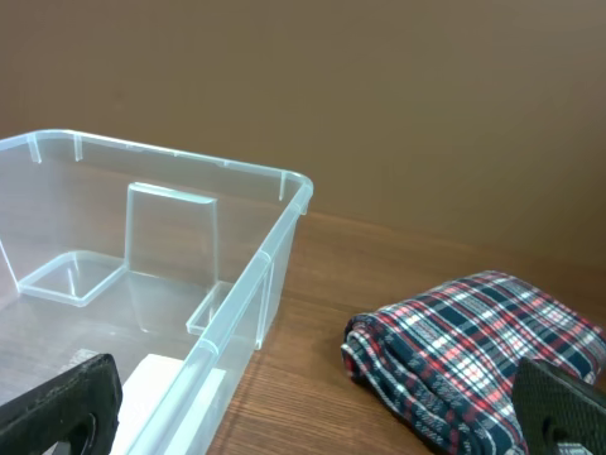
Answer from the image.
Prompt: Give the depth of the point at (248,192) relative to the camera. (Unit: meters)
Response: around 0.374 m

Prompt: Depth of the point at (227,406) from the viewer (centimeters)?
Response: around 30.6 cm

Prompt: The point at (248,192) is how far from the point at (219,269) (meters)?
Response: around 0.092 m

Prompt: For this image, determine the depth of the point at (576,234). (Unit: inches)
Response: around 22.2 in

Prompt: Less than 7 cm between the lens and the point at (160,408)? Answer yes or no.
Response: no

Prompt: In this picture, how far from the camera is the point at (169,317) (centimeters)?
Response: around 38.2 cm

